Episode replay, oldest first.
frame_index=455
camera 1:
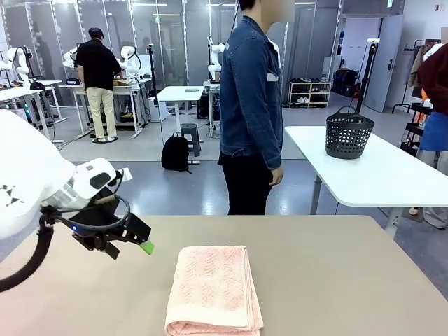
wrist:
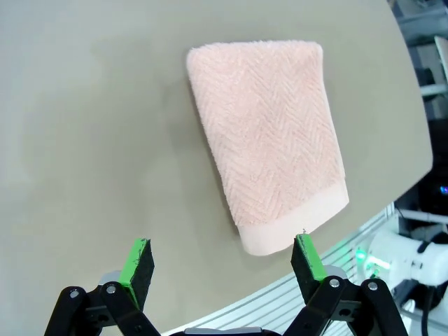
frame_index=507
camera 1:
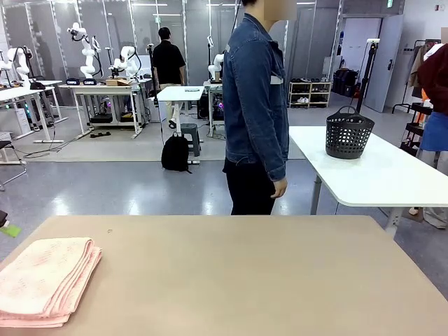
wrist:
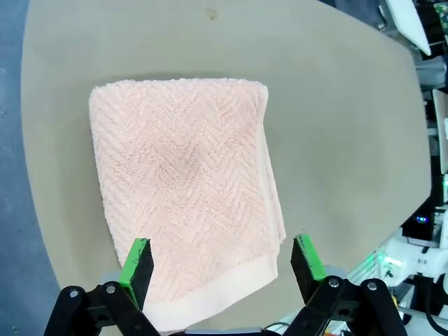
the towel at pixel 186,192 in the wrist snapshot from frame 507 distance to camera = 28.3 centimetres.
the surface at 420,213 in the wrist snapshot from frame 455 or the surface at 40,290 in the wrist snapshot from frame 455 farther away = The surface at 420,213 in the wrist snapshot from frame 455.
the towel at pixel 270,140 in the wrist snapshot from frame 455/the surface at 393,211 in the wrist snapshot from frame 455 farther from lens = The surface at 393,211 in the wrist snapshot from frame 455.
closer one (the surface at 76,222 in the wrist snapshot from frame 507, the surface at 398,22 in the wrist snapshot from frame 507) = The surface at 76,222 in the wrist snapshot from frame 507.
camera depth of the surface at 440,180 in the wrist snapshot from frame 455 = 167.9 centimetres.
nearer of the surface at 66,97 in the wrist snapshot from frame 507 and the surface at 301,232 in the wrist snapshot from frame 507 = The surface at 66,97 in the wrist snapshot from frame 507.
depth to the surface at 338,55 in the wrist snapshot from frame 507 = 46.2 centimetres.
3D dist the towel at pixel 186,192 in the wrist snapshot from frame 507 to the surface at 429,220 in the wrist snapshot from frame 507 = 288.4 centimetres.
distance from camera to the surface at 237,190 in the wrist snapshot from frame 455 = 27.5 centimetres.
